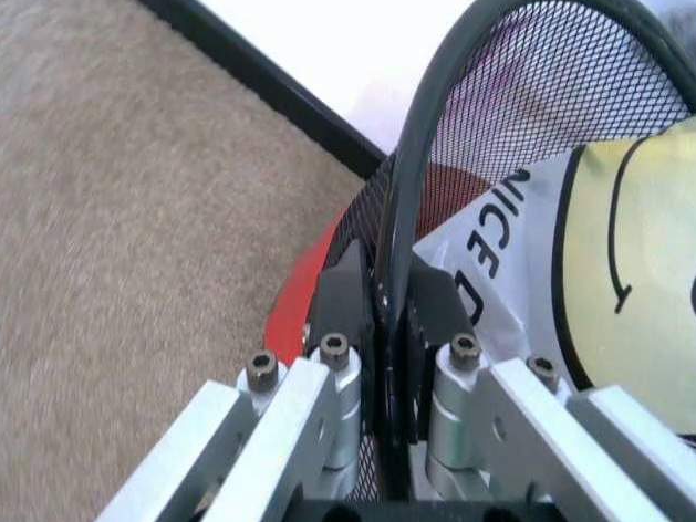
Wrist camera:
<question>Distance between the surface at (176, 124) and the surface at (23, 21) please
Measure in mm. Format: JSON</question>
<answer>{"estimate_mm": 156}</answer>
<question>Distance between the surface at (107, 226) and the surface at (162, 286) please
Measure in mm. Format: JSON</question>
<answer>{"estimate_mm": 68}</answer>
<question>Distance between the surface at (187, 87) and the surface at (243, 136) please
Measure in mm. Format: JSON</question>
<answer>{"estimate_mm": 74}</answer>
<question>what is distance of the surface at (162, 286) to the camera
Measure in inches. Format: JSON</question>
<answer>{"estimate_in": 14.1}</answer>
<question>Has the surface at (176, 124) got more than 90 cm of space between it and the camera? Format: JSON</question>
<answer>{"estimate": false}</answer>
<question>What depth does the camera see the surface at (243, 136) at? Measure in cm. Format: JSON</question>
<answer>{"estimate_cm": 42.6}</answer>
